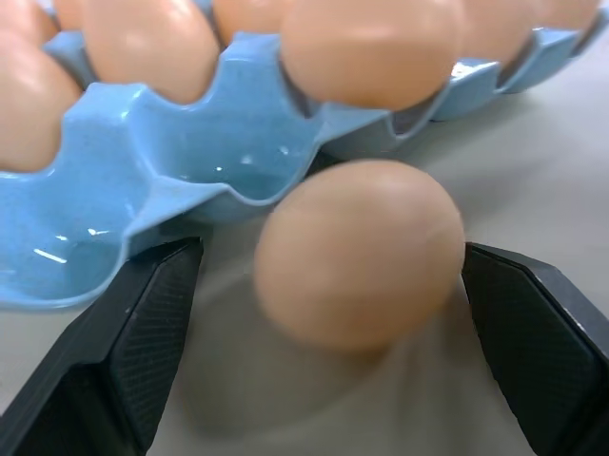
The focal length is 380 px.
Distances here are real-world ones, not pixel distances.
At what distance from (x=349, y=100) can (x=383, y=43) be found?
0.050 feet

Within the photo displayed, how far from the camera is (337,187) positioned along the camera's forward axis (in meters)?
0.074

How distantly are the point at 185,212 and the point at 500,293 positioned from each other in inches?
2.80

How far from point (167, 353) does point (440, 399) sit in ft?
0.197

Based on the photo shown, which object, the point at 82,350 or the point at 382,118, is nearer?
the point at 82,350

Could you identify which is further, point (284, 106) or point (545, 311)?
point (284, 106)

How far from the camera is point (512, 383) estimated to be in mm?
74

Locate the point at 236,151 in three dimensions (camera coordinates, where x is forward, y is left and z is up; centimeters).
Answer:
(10.6, 1.8, 2.2)

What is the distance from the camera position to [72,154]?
8.8 cm

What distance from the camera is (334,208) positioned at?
0.072 m

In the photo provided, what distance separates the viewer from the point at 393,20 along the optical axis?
0.078 m

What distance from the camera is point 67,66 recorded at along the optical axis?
10.4 cm

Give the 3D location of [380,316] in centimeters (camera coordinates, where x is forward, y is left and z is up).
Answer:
(7.3, -1.5, -1.7)

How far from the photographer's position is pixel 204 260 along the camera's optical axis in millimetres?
107

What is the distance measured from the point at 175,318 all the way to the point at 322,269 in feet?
0.105

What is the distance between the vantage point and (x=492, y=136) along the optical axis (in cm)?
12.9

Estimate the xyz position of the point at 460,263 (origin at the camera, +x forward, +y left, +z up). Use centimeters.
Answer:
(8.2, -3.5, -0.7)

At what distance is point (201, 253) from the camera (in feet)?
0.297

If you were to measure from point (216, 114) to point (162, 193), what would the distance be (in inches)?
1.19

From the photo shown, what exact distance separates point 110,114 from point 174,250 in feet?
0.110

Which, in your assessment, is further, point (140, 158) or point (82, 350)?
point (140, 158)
